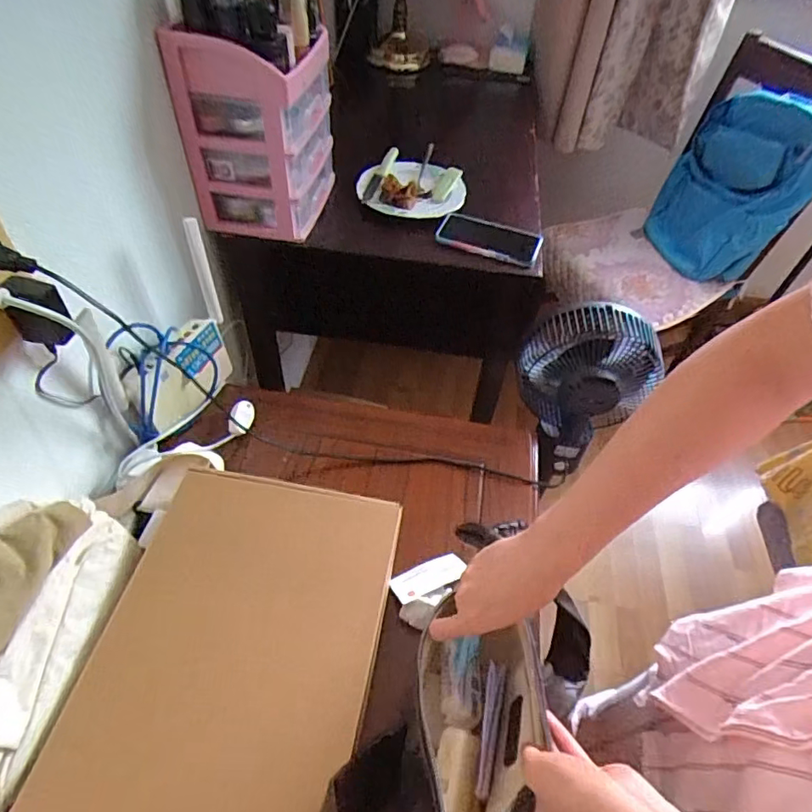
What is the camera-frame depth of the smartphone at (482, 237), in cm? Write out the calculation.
Opposite edges: (438, 226), (539, 254)
True span across the view ≈ 17.2 cm
Span in pixels = √((539 - 438)² + (254 - 226)²) = 105 px
Focal length ≈ 530 px
Depth = focal length · true span / span in pixels = 530 · 17.2 / 105 = 86.8 cm
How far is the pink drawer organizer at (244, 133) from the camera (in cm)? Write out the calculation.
Opposite edges: (244, 46), (244, 236)
True span across the view ≈ 28.5 cm
Span in pixels = 236 - 46 = 190 px
Depth = focal length · true span / span in pixels = 530 · 28.5 / 190 = 79.5 cm
